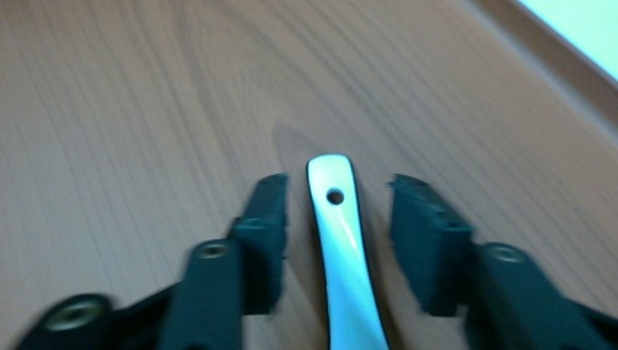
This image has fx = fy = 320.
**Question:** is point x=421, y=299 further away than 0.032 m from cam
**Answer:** Yes

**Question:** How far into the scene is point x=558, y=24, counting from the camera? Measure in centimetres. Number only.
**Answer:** 14.8

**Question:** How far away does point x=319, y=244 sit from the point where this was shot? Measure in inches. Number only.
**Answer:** 4.0

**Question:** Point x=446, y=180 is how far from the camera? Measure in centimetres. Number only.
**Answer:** 12.1

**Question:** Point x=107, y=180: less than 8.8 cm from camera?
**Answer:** No

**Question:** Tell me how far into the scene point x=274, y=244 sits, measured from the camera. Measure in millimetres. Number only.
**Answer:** 74

